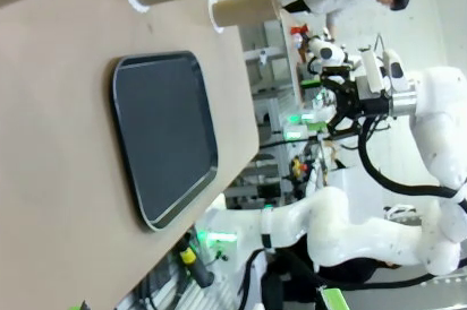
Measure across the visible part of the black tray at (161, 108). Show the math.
Real size ≈ 26.2 cm
Opposite edges: (150, 54), (181, 209)
Size in the image = √((181 − 150)² + (209 − 54)²) = 158 px
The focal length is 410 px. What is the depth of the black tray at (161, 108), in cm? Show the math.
Distance = focal length × real size / size in the image = 410 × 26.2 / 158 = 68.0 cm
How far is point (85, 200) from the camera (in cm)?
47.7
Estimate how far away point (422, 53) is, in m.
4.333
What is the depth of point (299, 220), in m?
1.049
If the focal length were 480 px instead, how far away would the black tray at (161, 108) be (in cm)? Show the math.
Distance = focal length × real size / size in the image = 480 × 26.2 / 158 = 79.6 cm
